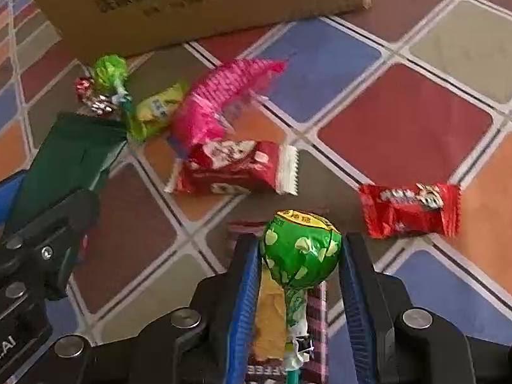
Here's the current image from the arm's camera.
### Tell me the width of the red candy wrapper at (409, 210) in the real world. Give it in centimeters.
approximately 2 cm

### closer one? the green lollipop at (299, 247) / the red candy wrapper at (409, 210)
the green lollipop

### Any idea how far the red candy wrapper at (409, 210) is from the green lollipop at (299, 247)? Give it in centimeters.
approximately 6 cm

